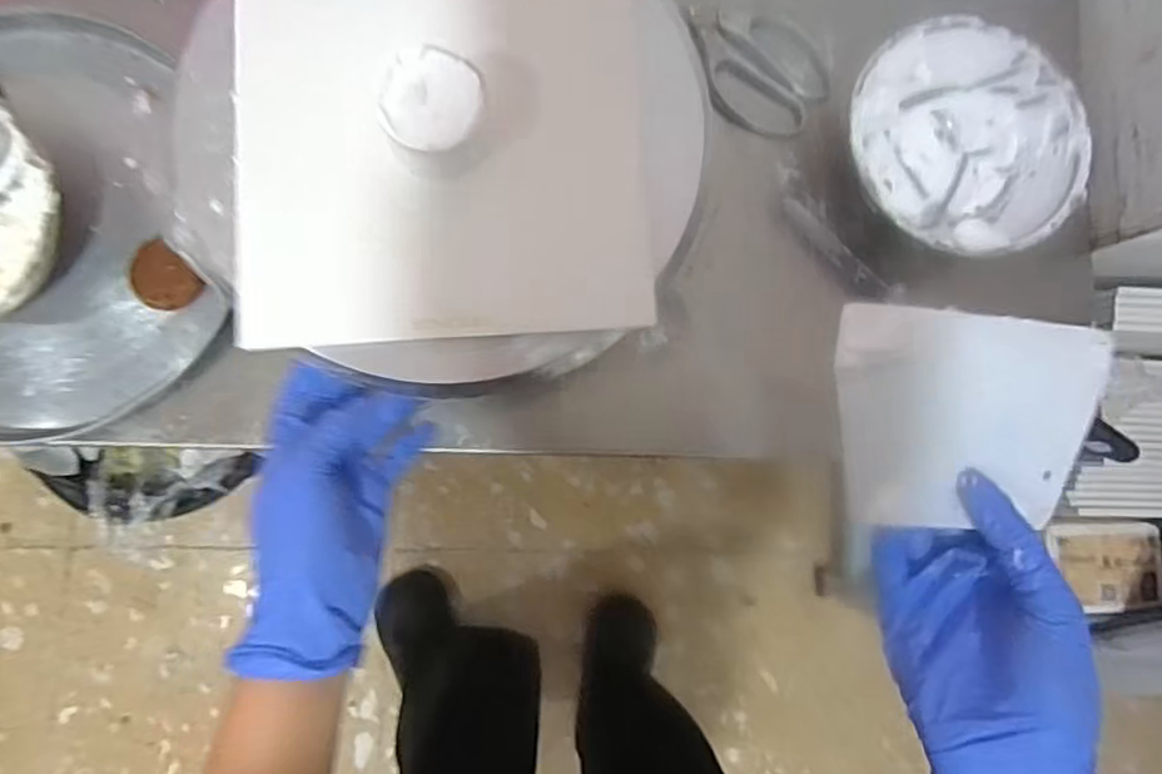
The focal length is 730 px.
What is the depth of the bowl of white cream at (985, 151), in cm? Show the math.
Endpoints: (848, 135), (1091, 135)
Physical size ~ 17.7 cm
Apparent size = 1091 - 848 = 243 px
Depth = focal length * physical size / apparent size = 730 * 17.7 / 243 = 53.2 cm
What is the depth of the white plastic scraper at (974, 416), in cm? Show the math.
Endpoints: (835, 378), (1110, 378)
Physical size ~ 11.1 cm
Apparent size = 1110 - 835 = 275 px
Depth = focal length * physical size / apparent size = 730 * 11.1 / 275 = 29.5 cm
